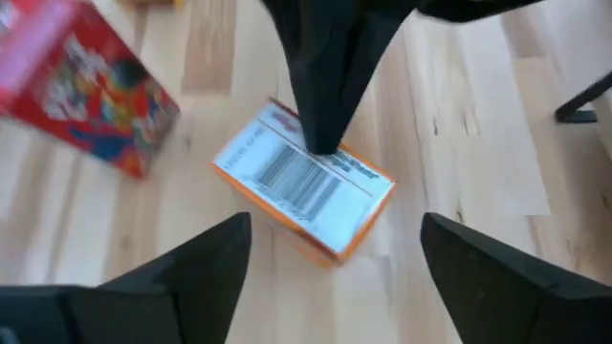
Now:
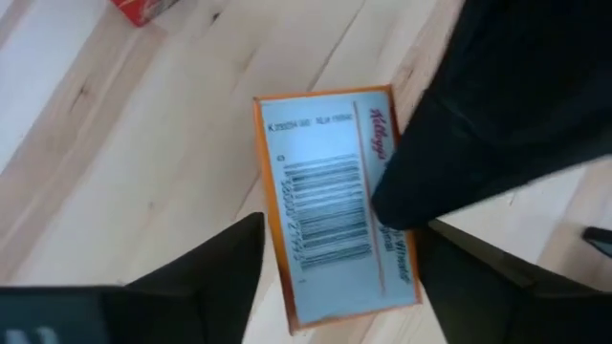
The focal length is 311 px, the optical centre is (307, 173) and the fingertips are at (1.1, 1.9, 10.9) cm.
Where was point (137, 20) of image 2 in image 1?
[140, 176]
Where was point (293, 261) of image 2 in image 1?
[300, 222]
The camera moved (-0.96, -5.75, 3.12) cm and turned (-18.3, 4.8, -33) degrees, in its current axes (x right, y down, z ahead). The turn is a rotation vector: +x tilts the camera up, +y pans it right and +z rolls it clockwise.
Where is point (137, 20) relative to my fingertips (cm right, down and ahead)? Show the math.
Match in image 1: (140, 176)
Lens distortion: small
Corrected for the turn = (140, 176) rotated by (18.3, -4.8, 33) degrees = (147, -41)
Shift in y = -41 - 20 = -61 px
Pixels from centre = -41 - 173 = -214 px
Depth = (focal length * move down - pixels from centre * move ahead) / shift = (311 * (-5.75) - (-214) * 3.12) / (-61) = (-1788.25 - (-667.68)) / (-61) = -1120.57 / (-61) = 18.4 cm
Right of the camera ~ -10.2 cm
Down from the camera ~ -9.2 cm
From the fingertips = (right, down, depth) - fingertips = (-10.2, -9.2, 18.4) - (1.1, 1.9, 10.9) = (-11.3, -11.1, 7.5) cm
Would closing now pinch that exact spot? no
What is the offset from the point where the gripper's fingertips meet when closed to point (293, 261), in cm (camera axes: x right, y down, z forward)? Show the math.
Match in image 1: (300, 222)
Lens distortion: small
Corrected for the turn = (300, 222) rotated by (18.3, -4.8, 33) degrees = (277, 108)
Shift in y = 108 - 261 = -153 px
Pixels from centre = 108 - 173 = -65 px
Depth = (focal length * move down - pixels from centre * move ahead) / shift = (311 * (-5.75) - (-65) * 3.12) / (-153) = (-1788.25 - (-202.8)) / (-153) = -1585.45 / (-153) = 10.4 cm
Right of the camera = (x - centre x) * depth / focal length = (293 - 307) * 10.4 / 311 = -0.5 cm
Down from the camera = (y - centre y) * depth / focal length = (261 - 173) * 10.4 / 311 = 2.9 cm
From the fingertips = (right, down, depth) - fingertips = (-0.5, 2.9, 10.4) - (1.1, 1.9, 10.9) = (-1.6, 1.0, -0.5) cm
Would closing now pinch that exact spot? yes
